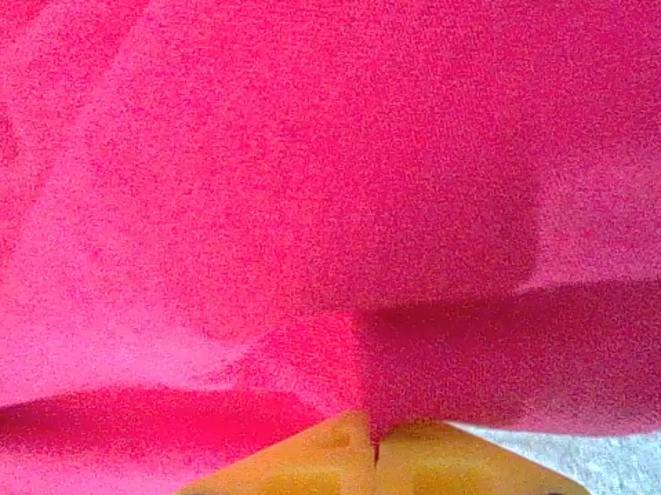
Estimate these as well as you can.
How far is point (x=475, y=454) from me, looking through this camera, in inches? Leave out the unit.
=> 2.9
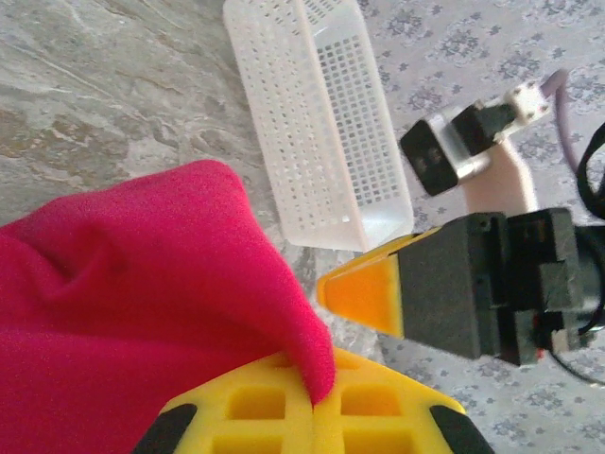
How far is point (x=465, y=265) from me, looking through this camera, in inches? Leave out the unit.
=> 6.1
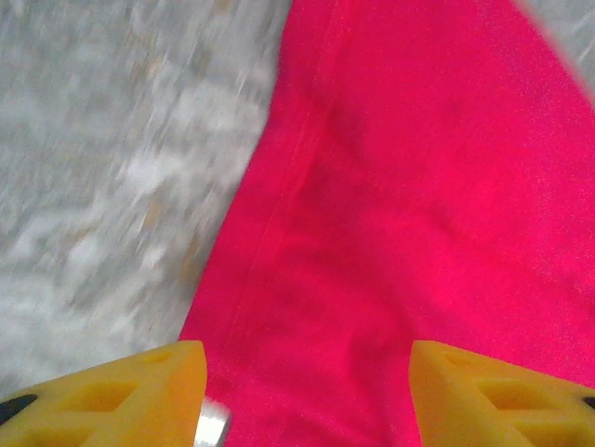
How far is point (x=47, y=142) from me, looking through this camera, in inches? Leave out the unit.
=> 5.2
